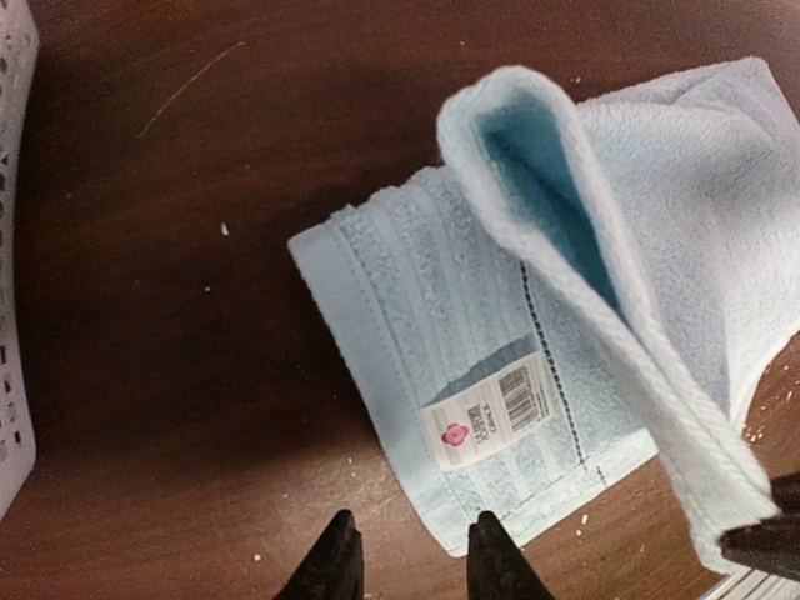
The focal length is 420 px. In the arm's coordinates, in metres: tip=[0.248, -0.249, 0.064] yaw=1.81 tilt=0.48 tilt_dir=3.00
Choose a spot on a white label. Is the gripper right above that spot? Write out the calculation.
White label: at (479, 421)
Going straight down, the gripper lands at: (389, 468)
Error right in the picture ≈ 0.031 m
Error up in the picture ≈ 0.016 m
Picture right, in the arm's axes = (cos(yaw), sin(yaw)) = (cos(1.81), sin(1.81)) = (-0.237, 0.972)
Picture up, in the arm's axes = (-sin(yaw), cos(yaw)) = (-0.972, -0.237)
Move = error right × picture right + error up × picture up = 0.031 × (-0.237, 0.972) + 0.016 × (-0.972, -0.237) = (-0.023, 0.026) m
New position = tip + move = (0.248, -0.249) + (-0.023, 0.026) = (0.225, -0.223) m
Distance to move = √((-0.023)² + 0.026²) = 0.035 m
Lined up (within 0.02 m)? 0.035 ≥ 0.02, so no
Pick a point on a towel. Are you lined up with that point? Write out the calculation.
Towel: at (598, 300)
Going straight down, the gripper lands at: (389, 468)
Error right in the picture ≈ 0.025 m
Error up in the picture ≈ 0.055 m
Picture right, in the arm's axes = (cos(yaw), sin(yaw)) = (cos(1.81), sin(1.81)) = (-0.237, 0.972)
Picture up, in the arm's axes = (-sin(yaw), cos(yaw)) = (-0.972, -0.237)
Move = error right × picture right + error up × picture up = 0.025 × (-0.237, 0.972) + 0.055 × (-0.972, -0.237) = (-0.059, 0.011) m
New position = tip + move = (0.248, -0.249) + (-0.059, 0.011) = (0.189, -0.238) m
Distance to move = √((-0.059)² + 0.011²) = 0.060 m
Lined up (within 0.02 m)? 0.060 ≥ 0.02, so no
